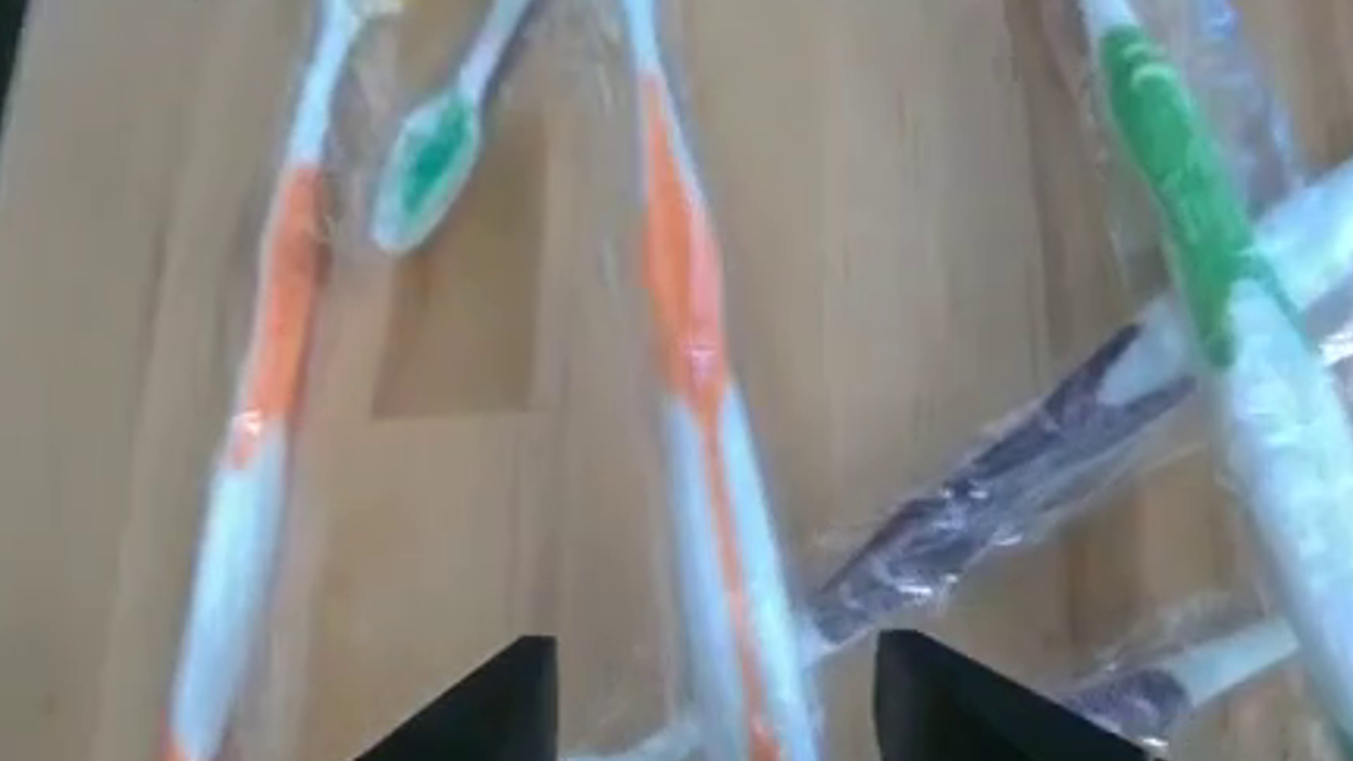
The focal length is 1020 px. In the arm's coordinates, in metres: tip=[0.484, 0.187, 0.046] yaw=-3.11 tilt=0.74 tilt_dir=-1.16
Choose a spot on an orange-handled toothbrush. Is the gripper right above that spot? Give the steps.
Orange-handled toothbrush: at (712, 527)
Going straight down, the gripper lands at: (774, 688)
Offset right in the image ≈ -0.007 m
Offset up in the image ≈ 0.021 m
Image right, in the arm's axes = (cos(yaw), sin(yaw)) = (cos(-3.11), sin(-3.11)) = (-1.000, -0.032)
Image up, in the arm's axes = (-sin(yaw), cos(yaw)) = (0.032, -1.000)
Move = offset right × image right + offset up × image up = -0.007 × (-1.000, -0.032) + 0.021 × (0.032, -1.000) = (0.008, -0.021) m
Goal = tip + move = (0.484, 0.187) + (0.008, -0.021) = (0.492, 0.166) m
Distance to move = √(0.008² + (-0.021)²) = 0.022 m
Lined up (within 0.02 m)? 0.022 ≥ 0.02, so no
